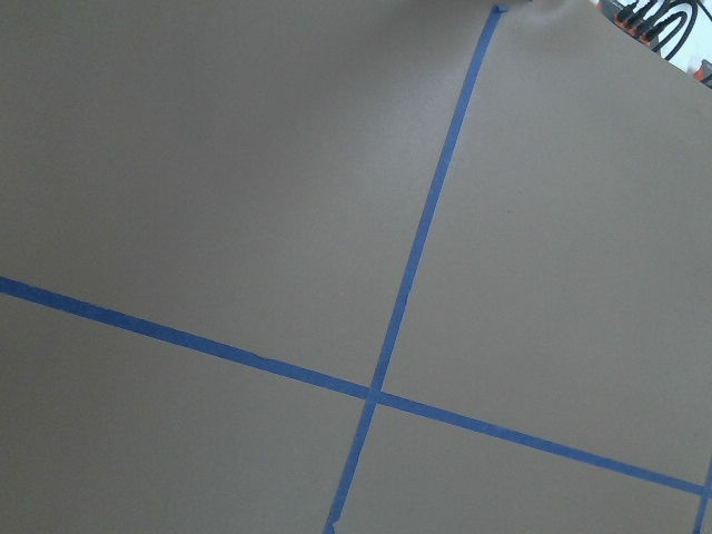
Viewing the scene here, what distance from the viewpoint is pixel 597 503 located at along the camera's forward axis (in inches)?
19.17

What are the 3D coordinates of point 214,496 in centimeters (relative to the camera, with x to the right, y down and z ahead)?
(-10.2, 16.3, 37.2)

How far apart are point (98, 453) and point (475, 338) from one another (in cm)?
29.9

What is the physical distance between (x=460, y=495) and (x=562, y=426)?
0.385 ft

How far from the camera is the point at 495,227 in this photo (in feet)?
1.481

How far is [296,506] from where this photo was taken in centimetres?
39.1

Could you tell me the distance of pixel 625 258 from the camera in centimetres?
50.0

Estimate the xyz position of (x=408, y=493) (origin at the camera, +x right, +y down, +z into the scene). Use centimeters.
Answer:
(4.3, 18.2, 42.2)

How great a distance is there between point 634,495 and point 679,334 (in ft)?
0.544

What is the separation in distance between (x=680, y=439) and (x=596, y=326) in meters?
0.160

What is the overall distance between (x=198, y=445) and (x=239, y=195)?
0.598ft

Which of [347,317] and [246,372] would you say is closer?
[246,372]

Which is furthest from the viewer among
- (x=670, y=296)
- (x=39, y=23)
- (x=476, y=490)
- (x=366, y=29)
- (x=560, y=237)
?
(x=670, y=296)

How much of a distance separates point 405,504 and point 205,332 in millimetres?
215

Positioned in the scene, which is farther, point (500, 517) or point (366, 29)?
point (500, 517)

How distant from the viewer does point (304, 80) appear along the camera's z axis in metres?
0.396

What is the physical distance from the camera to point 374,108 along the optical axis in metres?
0.415

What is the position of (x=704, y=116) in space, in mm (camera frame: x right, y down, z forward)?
(362, -160, 535)

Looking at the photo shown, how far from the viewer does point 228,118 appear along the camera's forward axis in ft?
1.238

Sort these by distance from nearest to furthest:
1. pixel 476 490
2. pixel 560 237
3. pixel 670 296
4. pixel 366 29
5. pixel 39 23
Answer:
1. pixel 39 23
2. pixel 366 29
3. pixel 476 490
4. pixel 560 237
5. pixel 670 296

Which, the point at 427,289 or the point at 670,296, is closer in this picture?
the point at 427,289

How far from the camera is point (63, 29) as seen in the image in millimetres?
342

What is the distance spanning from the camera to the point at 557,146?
474 millimetres
